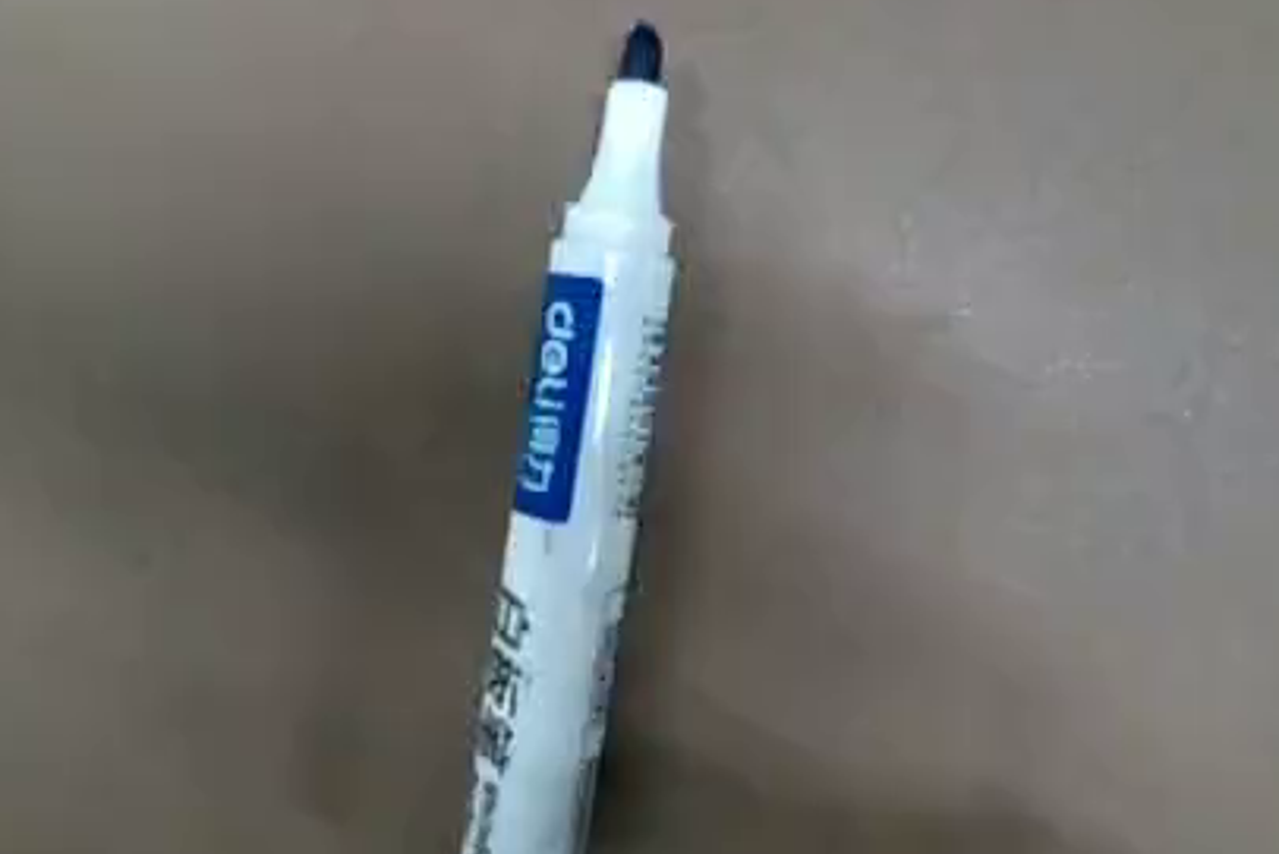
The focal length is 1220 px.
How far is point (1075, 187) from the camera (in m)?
0.146
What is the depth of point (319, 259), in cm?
15.1
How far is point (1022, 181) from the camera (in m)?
0.146
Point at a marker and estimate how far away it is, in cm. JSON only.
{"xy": [593, 373], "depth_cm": 13.8}
